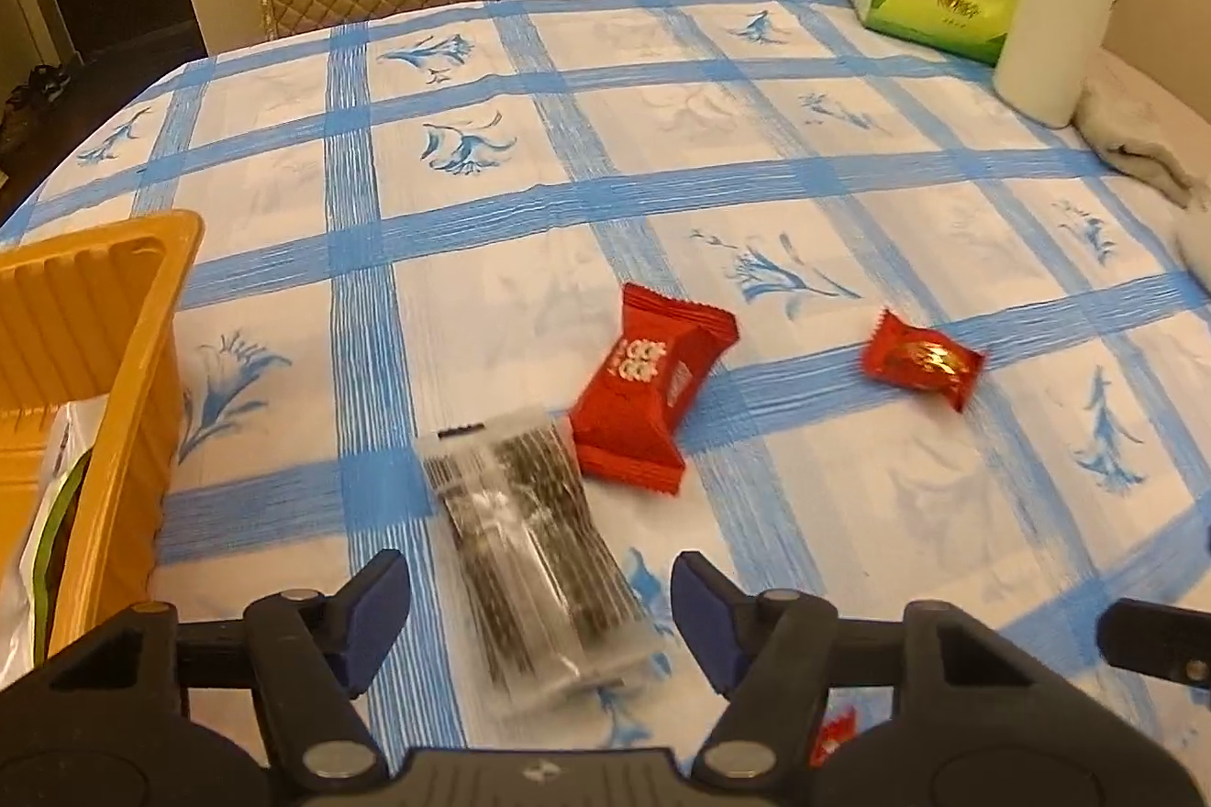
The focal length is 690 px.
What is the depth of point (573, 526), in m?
0.186
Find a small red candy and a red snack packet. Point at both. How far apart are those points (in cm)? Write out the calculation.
Small red candy: pixel (920, 360), depth ≈ 22.2 cm
Red snack packet: pixel (645, 395), depth ≈ 20.3 cm
Difference in the image plane ≈ 10.8 cm
Depth difference = 22.2 - 20.3 = 1.9 cm
Straight-line distance = sqrt(difference in the image plane^2 + depth difference^2) = sqrt(10.8^2 + 1.9^2) = 11.0 cm
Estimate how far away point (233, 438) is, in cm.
22.9
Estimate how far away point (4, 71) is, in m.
1.806
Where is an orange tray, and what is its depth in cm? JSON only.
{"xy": [8, 330], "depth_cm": 21.2}
